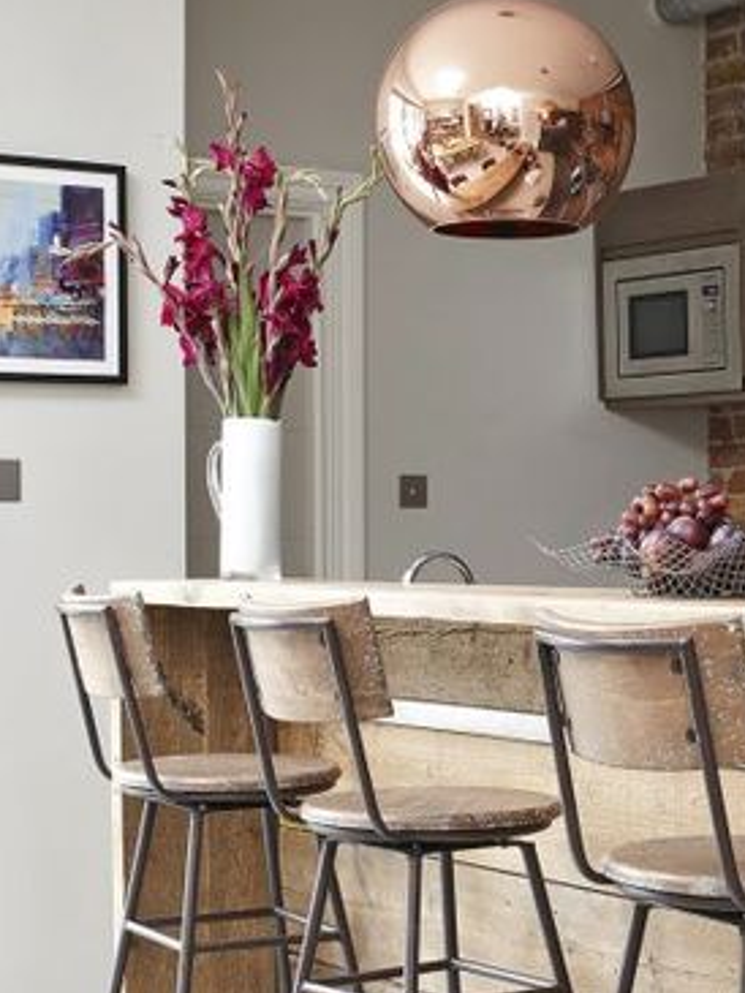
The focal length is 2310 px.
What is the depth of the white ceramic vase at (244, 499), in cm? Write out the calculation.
Endpoints: (244, 417), (244, 579)
Actual span ≈ 29.2 cm
Apparent span = 579 - 417 = 162 px
Depth = focal length · actual span / apparent span = 2310 · 29.2 / 162 = 416.4 cm
